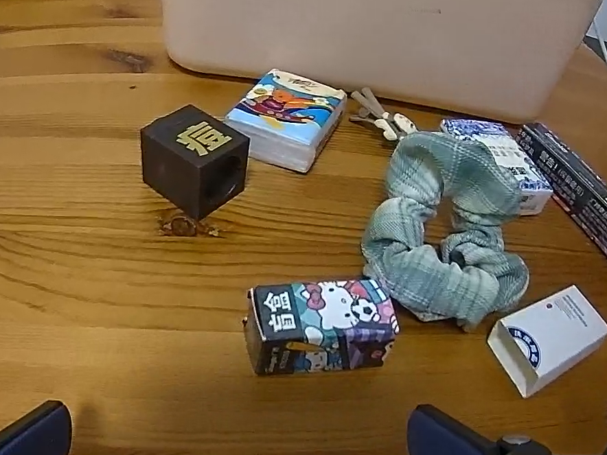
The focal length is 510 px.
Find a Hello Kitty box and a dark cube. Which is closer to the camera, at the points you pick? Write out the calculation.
Hello Kitty box: at (322, 327), depth ≈ 17.4 cm
Dark cube: at (194, 167), depth ≈ 20.9 cm
Comparison: 17.4 < 20.9
Closer to the camera: Hello Kitty box
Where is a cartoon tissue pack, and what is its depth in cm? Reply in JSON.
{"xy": [285, 119], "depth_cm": 25.0}
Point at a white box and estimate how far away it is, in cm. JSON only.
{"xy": [549, 338], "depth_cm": 19.0}
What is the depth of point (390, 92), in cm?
30.2
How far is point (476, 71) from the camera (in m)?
0.278
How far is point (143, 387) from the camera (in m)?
0.180
